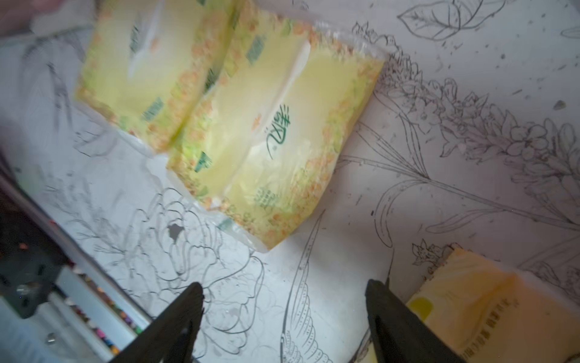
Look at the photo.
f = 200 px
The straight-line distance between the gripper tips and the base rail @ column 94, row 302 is 9 in.
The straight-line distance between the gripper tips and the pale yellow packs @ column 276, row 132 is 3 in.
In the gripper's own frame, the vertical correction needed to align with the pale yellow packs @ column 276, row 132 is 2 in up.
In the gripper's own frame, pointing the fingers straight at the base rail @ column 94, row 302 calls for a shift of 7 in left and 4 in down.
